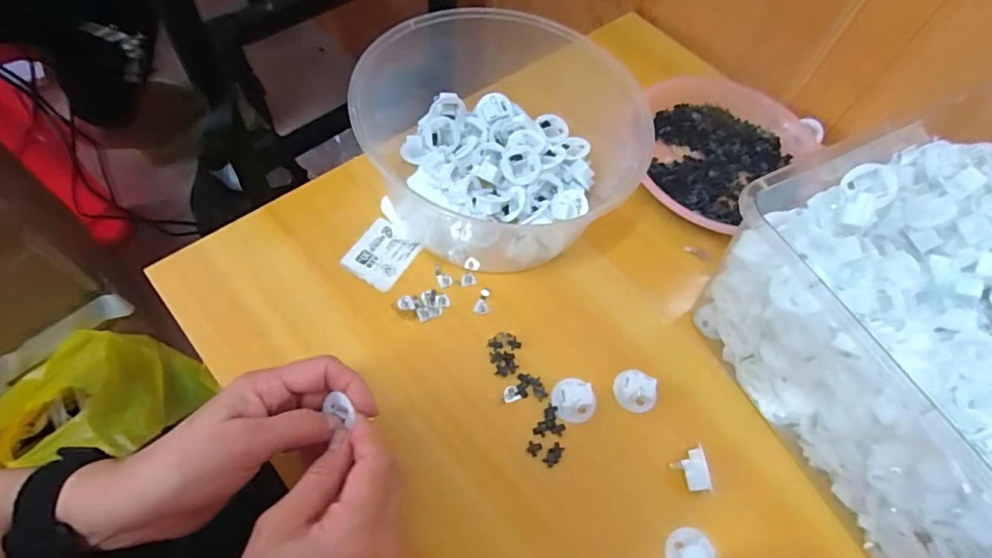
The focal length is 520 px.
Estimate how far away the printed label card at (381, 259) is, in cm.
43.6
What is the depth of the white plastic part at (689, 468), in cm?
36.5
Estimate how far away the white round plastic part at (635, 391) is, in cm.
39.0
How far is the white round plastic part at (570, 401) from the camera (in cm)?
38.4
